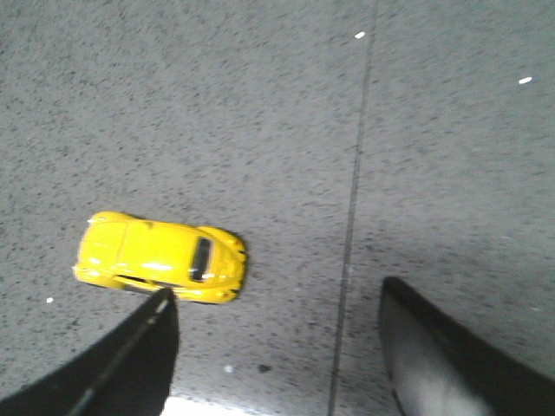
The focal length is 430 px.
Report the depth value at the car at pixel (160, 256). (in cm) It's about 24.9 centimetres away.
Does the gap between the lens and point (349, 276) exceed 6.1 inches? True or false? true
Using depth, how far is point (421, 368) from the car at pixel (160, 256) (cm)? That's roughly 18.8 centimetres.
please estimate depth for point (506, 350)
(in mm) Somewhere near 248 millimetres.
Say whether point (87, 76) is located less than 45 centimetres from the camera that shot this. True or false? true
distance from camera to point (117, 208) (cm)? Around 30.3 centimetres.
